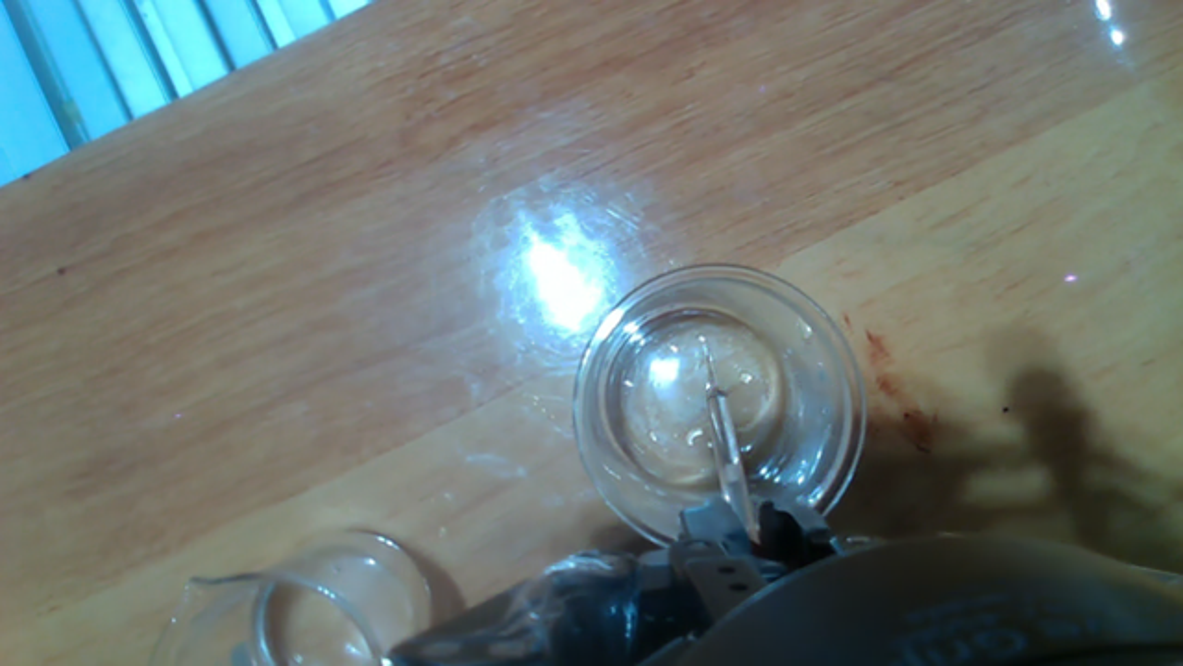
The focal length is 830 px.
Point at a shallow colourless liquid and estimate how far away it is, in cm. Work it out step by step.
Pixel: (662, 378)
Endpoints: (702, 315), (702, 487)
Apparent span = 487 - 315 = 172 px
Physical span ≈ 6.7 cm
Distance = focal length × physical span / apparent span = 830 × 6.7 / 172 = 32.3 cm
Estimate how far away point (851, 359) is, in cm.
32.3
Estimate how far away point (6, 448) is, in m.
0.337
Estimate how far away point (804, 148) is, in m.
0.332
